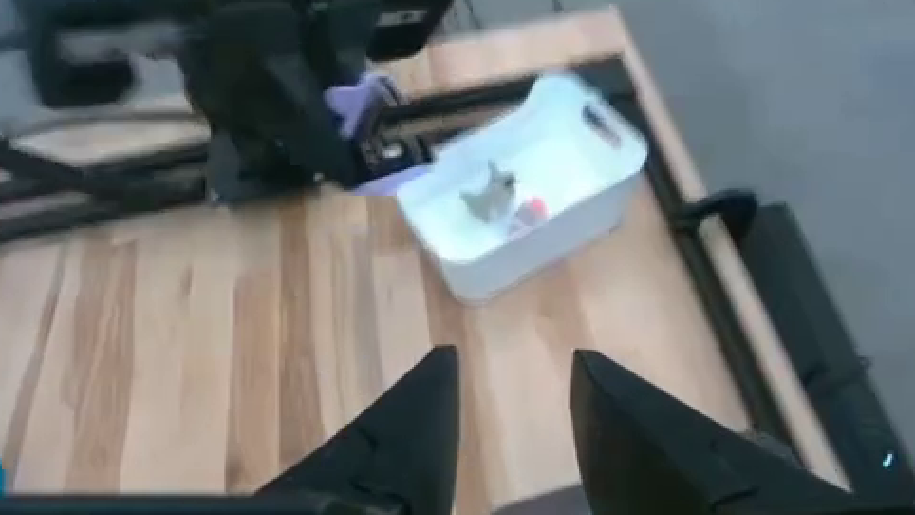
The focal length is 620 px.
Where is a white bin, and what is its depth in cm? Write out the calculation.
Pixel: (560, 141)
Endpoints: (484, 126), (572, 250)
Apparent size = √((572 − 484)² + (250 − 126)²) = 152 px
Physical size ≈ 14.4 cm
Distance from the camera = focal length × physical size ÷ apparent size = 620 × 14.4 ÷ 152 = 58.7 cm
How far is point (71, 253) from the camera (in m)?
0.623
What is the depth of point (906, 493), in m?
0.712
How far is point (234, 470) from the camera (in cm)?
48.3
